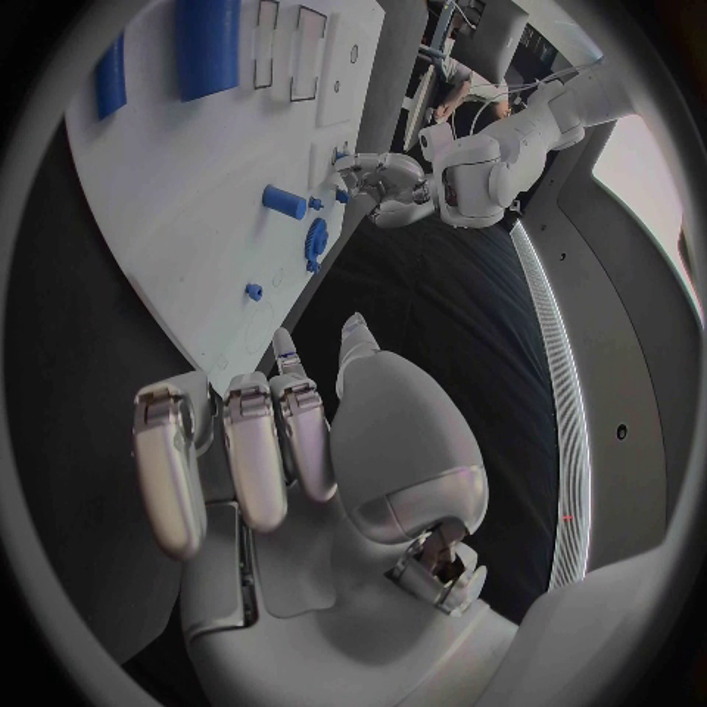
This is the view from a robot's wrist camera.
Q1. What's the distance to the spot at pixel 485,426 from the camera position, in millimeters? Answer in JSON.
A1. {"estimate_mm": 766}

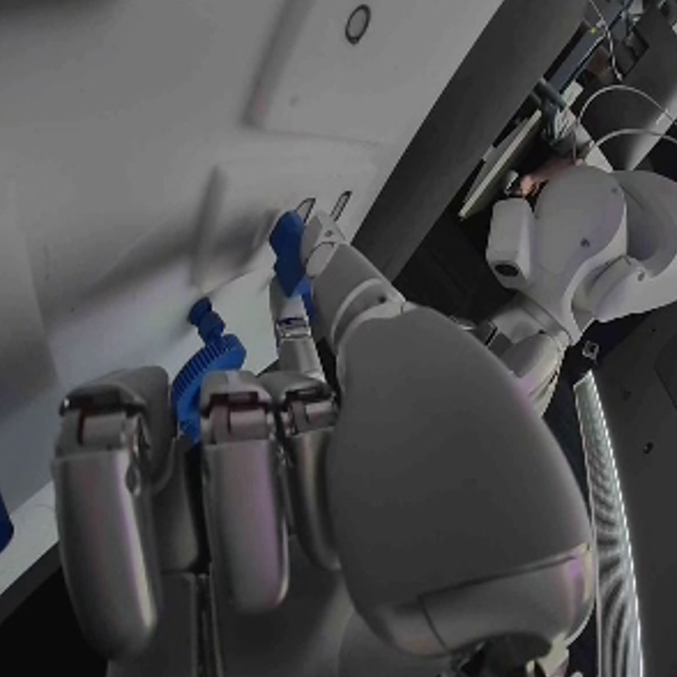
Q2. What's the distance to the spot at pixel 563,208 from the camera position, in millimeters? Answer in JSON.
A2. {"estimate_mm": 187}

